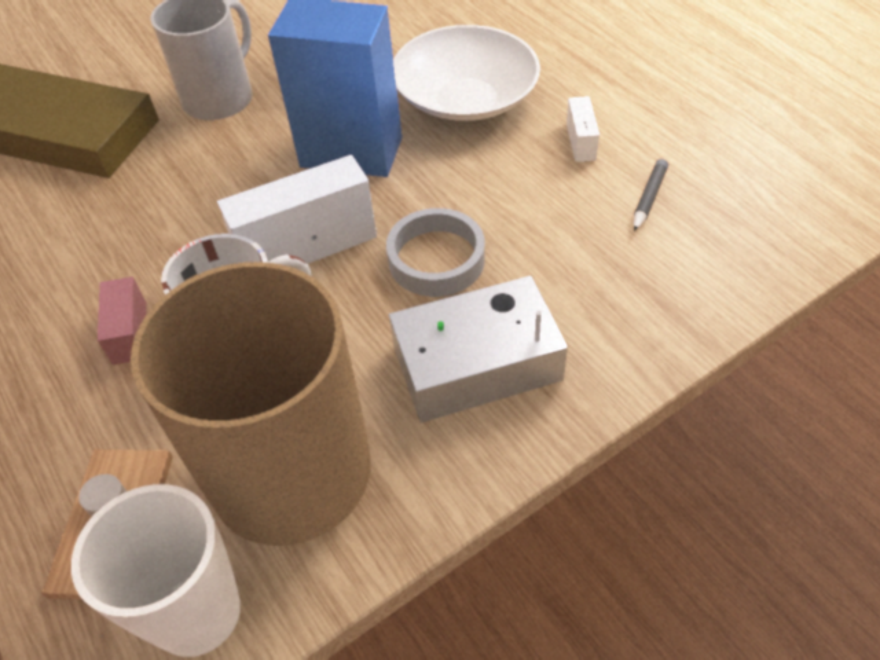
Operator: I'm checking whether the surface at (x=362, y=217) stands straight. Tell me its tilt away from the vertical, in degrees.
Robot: 0°.
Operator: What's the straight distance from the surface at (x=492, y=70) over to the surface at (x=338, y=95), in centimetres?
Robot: 23.6 centimeters.
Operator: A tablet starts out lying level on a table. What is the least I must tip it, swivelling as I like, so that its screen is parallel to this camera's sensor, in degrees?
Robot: 38°.
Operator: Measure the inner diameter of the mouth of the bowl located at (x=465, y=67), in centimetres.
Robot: 15.6 centimeters.
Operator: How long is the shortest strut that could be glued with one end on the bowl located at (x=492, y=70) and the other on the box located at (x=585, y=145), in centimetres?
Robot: 3.9 centimeters.
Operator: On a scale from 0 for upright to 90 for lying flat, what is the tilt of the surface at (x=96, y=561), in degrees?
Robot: 4°.
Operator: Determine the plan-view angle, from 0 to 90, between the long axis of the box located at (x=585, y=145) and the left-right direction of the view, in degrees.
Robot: 87°.
